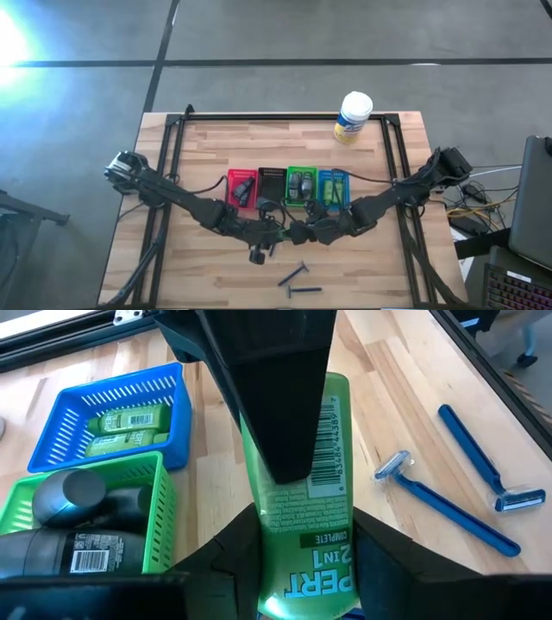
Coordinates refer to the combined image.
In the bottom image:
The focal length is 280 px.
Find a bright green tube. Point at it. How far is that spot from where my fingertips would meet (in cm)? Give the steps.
Where the fingertips would meet: at (304, 516), depth: about 11.0 cm
Bright green tube: at (307, 482), depth: about 8.7 cm
Forward = object depth - fingertip depth = 8.7 - 11.0 = -2.3 cm
Right of the fingertips: about -0.1 cm
Down from the fingertips: about -1.5 cm
Total distance = sqrt(forward^2 + right^2 + down^2) = sqrt((-2.3)^2 + (-0.1)^2 + (-1.5)^2) = 2.7 cm
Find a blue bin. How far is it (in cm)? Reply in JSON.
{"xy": [113, 422], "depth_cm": 32.5}
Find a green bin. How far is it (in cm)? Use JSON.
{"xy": [86, 517], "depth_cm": 21.7}
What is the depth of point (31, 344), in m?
0.474
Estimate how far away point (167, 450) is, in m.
0.259
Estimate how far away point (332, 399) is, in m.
0.088
